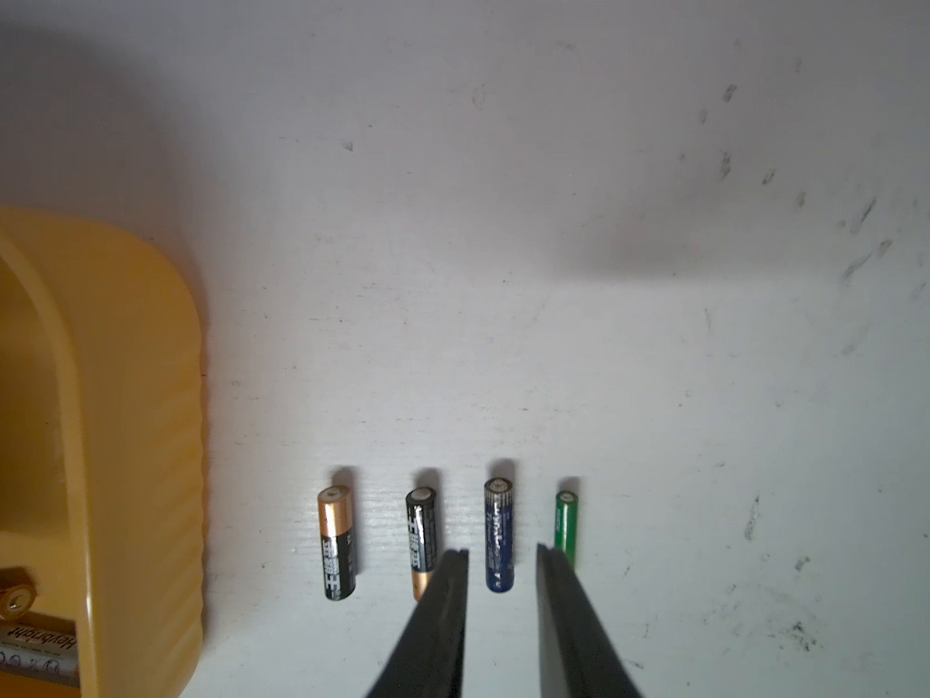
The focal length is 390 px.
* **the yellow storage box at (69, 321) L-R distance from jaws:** Left by 12.1 cm
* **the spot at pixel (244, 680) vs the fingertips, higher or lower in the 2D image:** Lower
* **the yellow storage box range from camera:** 11.0 cm
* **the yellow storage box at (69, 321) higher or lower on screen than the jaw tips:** Higher
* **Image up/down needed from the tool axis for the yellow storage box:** Up
